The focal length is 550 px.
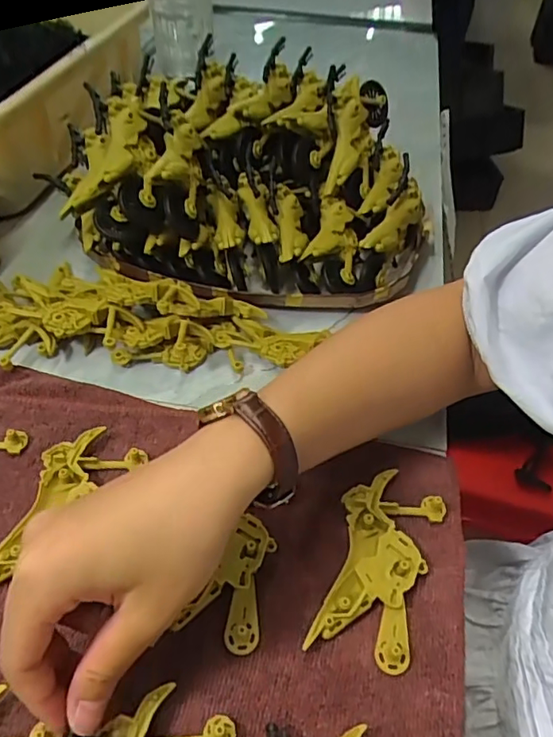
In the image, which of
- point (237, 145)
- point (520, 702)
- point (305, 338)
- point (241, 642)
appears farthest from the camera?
point (237, 145)

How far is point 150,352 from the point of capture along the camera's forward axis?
0.39 m

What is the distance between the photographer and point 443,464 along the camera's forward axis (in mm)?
344

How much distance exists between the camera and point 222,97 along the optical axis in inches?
18.06

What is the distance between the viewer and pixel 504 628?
0.34 m

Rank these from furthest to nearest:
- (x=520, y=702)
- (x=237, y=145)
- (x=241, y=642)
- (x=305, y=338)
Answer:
(x=237, y=145), (x=305, y=338), (x=520, y=702), (x=241, y=642)

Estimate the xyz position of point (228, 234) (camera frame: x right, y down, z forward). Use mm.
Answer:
(-35, -98, 405)

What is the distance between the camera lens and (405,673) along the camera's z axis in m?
0.26

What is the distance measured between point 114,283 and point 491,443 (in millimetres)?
514

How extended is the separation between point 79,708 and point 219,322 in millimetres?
258

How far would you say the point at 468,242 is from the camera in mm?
1949

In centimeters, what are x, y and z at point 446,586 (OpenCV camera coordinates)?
(8.9, 11.4, 28.9)

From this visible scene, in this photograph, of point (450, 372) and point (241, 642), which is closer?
point (241, 642)

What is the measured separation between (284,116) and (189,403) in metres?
0.25

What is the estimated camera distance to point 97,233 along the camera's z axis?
414mm

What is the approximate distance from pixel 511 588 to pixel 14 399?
34.6 cm

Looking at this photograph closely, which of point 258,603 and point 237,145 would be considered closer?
point 258,603

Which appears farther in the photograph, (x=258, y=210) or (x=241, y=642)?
(x=258, y=210)

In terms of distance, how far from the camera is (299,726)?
0.24 metres

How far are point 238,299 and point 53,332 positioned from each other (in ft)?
0.43

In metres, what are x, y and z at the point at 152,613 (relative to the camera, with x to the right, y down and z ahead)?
(-0.047, 0.093, 0.209)

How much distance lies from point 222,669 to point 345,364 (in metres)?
0.16

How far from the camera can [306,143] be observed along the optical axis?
1.533ft
